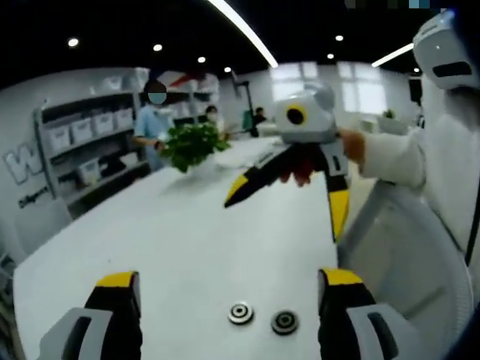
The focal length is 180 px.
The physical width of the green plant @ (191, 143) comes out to 29 cm.
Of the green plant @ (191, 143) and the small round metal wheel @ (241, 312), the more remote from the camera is the green plant.
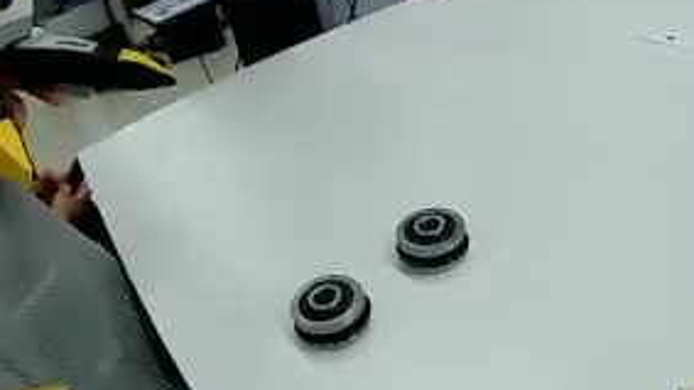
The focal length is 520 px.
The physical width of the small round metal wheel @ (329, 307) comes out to 4 cm.
